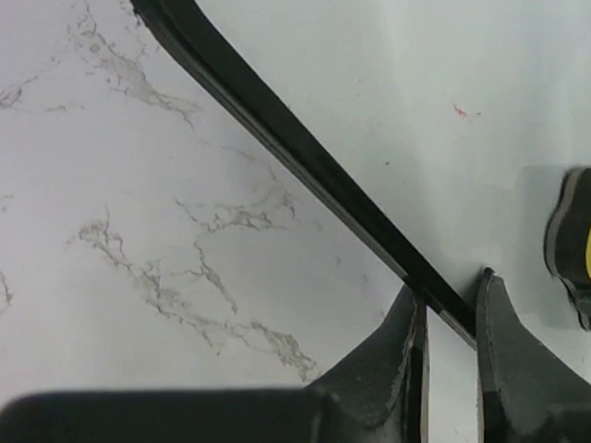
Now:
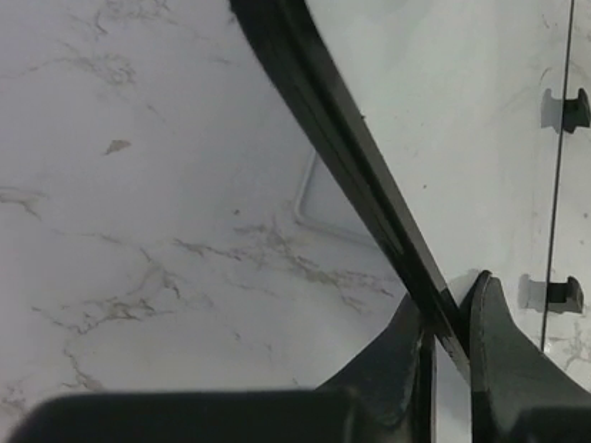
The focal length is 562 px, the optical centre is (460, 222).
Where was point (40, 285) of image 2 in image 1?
[188, 182]
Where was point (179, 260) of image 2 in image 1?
[301, 183]
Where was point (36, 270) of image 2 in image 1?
[186, 170]
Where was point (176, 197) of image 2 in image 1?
hidden
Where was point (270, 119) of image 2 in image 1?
hidden
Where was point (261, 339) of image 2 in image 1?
[361, 267]
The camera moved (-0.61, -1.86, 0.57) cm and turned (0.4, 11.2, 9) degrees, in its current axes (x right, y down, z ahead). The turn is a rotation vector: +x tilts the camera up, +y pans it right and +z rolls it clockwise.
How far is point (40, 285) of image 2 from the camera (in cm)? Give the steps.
Match in image 1: (188, 182)
Lens distortion: too large to triangulate
Estimated depth ≈ 22.9 cm
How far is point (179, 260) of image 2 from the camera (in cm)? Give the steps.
Match in image 1: (301, 183)
Lens distortion: small
Without the rotation = (301, 183) rotated by (-0.4, -11.2, -9) degrees = (170, 220)
Disparity in y = 220 − 260 = -40 px
Pixels from centre = 220 − 222 = -2 px
Depth = (focal length × move down − pixels from centre × move ahead) ÷ disparity = (562 × (-1.86) − (-2) × 0.57) ÷ (-40) = (-1045.32 − (-1.14)) ÷ (-40) = -1044.18 ÷ (-40) = 26.1 cm
